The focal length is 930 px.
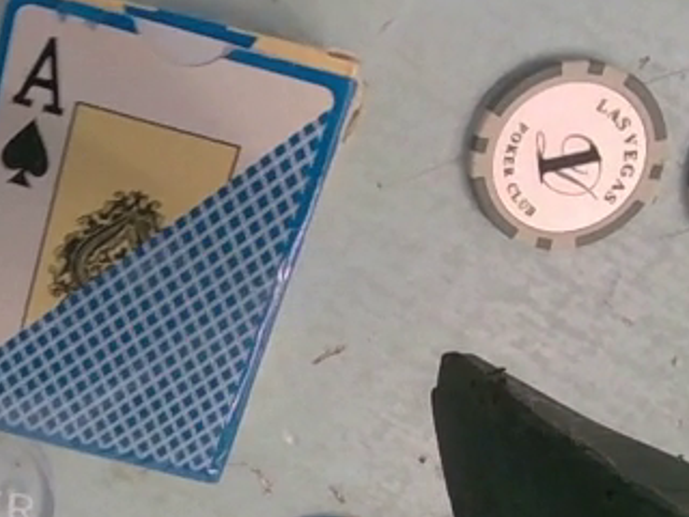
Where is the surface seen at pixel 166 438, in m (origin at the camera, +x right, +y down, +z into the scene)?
(-0.037, 0.037, 0.189)

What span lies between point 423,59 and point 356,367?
7.0 cm

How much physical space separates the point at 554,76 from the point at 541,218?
3.0 cm

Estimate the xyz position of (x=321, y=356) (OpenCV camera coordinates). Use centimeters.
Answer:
(-0.6, 2.2, 21.2)

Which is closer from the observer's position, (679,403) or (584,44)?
(584,44)

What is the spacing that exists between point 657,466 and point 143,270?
103 millimetres

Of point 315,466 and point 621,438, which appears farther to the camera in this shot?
point 315,466

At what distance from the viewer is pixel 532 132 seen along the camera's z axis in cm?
20.0

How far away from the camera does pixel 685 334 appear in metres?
0.224

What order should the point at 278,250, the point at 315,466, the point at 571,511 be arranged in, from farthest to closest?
the point at 315,466 → the point at 278,250 → the point at 571,511

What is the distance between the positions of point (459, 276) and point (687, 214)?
5.0 centimetres

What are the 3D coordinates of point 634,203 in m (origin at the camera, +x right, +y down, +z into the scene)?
(0.059, -0.012, 0.209)

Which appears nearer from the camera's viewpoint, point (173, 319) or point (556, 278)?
point (173, 319)

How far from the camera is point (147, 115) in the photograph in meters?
0.165

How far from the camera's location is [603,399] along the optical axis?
22.7 cm

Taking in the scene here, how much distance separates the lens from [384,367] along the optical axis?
8.48 inches

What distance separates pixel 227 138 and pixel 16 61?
1.60 inches

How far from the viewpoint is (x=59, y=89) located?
6.34 inches

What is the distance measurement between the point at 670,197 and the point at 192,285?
0.105m

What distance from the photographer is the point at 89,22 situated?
0.518 feet

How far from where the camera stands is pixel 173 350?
18.2 centimetres

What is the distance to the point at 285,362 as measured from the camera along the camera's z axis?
211 mm

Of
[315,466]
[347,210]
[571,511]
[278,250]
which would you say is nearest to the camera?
[571,511]
